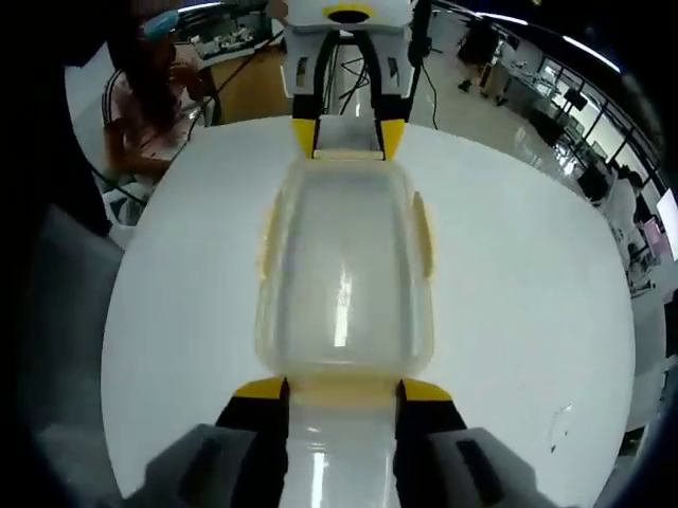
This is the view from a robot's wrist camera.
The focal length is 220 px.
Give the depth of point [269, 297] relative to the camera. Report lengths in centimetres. Seen from the camera, point [269, 297] lies at a depth of 18.3 cm.
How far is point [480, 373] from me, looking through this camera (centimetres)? Point [480, 373] lies at roughly 15.9 cm from the camera.
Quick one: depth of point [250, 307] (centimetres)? Along the camera's viewing axis, point [250, 307] is 18.0 cm out.
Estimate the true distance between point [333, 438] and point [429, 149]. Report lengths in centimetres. The segment joining point [333, 438] and point [429, 149] has a length of 36.9 cm.
